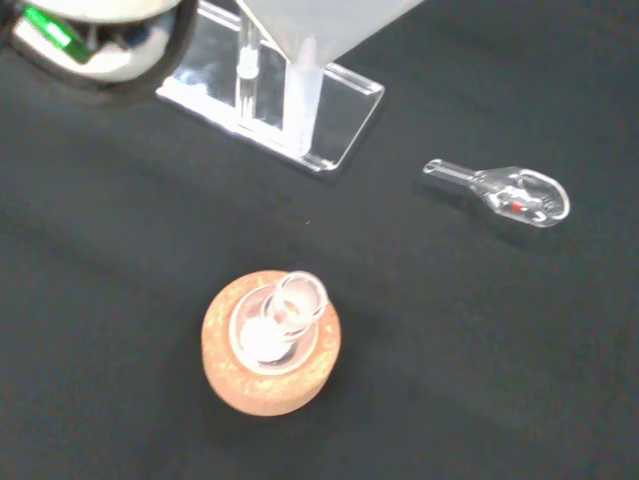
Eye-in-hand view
For this photo, is the spot at pixel <447, 303> or the spot at pixel <211, 447> closer to the camera? -> The spot at pixel <211, 447>, it seems.
What is the distance between the camera and the spot at pixel <417, 448>? Roughly is fine. -> Looks like 35 cm.
am i right that the spot at pixel <101, 352> is further from camera than the spot at pixel <272, 94> -> Nope
So how far away from us is the spot at pixel <529, 453> in this picture? Roughly is fine. -> Close to 36 cm.
What's the depth to the spot at pixel <46, 454>? Roughly is fine. -> Maybe 32 cm.
The spot at pixel <272, 94> and the spot at pixel <46, 454>: distance? Roughly is fine. -> Approximately 29 cm.
From the spot at pixel <101, 352>, how far is the spot at pixel <447, 303>? Roughly is fine. -> ~22 cm
